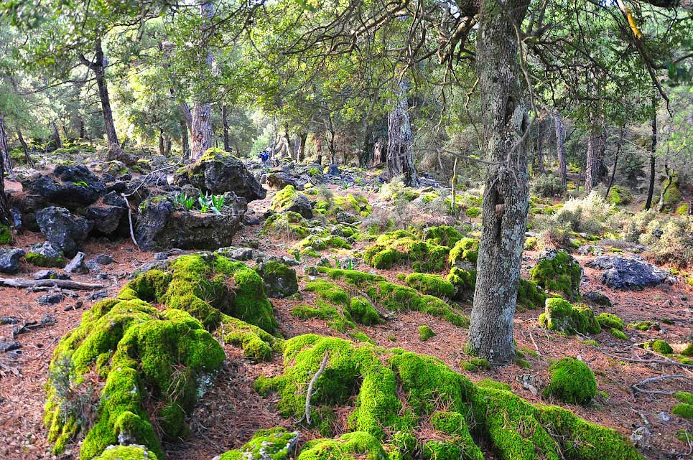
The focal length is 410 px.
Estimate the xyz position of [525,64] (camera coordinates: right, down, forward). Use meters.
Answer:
(1.66, -1.54, 3.79)

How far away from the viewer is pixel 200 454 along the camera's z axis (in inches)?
111

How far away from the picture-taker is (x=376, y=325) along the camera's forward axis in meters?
6.36

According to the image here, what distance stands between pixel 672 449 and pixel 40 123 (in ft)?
98.9

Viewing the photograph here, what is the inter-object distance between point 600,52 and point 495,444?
6.20m

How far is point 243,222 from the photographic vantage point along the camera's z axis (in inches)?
431

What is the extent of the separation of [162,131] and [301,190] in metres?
19.1

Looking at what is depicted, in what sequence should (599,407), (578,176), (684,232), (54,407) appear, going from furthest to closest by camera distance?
(578,176) → (684,232) → (599,407) → (54,407)

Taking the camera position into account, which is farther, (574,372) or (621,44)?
(621,44)

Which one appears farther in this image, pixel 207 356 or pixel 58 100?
pixel 58 100

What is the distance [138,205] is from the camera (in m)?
8.66

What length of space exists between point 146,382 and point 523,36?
480cm

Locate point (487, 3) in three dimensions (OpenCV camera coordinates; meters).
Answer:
(1.49, -2.40, 4.32)

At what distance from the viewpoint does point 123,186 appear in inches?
352

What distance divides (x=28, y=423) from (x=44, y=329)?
6.31 ft

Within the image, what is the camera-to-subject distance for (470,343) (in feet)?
18.3

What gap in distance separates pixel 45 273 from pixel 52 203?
2495 millimetres

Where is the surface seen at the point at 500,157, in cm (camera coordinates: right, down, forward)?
(180, -85, 478)

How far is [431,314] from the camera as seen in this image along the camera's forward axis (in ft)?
22.9

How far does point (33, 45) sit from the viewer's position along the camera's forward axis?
14.3 ft

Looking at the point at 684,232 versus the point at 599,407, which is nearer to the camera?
the point at 599,407

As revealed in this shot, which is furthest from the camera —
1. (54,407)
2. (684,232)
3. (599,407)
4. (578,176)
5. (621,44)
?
(578,176)

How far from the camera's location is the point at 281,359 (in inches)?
157
